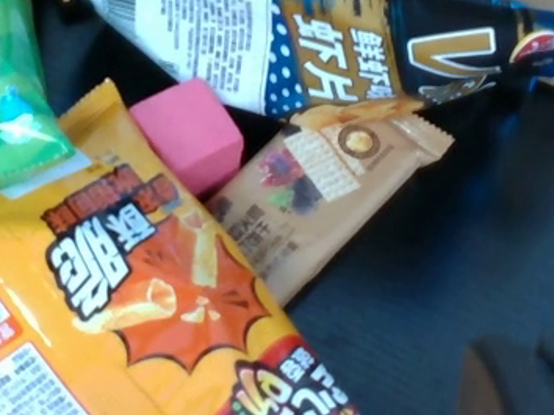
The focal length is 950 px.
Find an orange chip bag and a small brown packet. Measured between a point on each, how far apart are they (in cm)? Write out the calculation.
Orange chip bag: pixel (68, 340), depth ≈ 31.5 cm
Small brown packet: pixel (312, 185), depth ≈ 40.8 cm
Difference in the image plane ≈ 10.8 cm
Depth difference = 40.8 - 31.5 = 9.3 cm
Total distance = sqrt(difference in the image plane^2 + depth difference^2) = sqrt(10.8^2 + 9.3^2) = 14.3 cm
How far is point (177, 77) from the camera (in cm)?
42.7
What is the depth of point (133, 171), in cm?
36.9
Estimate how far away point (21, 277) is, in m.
0.324
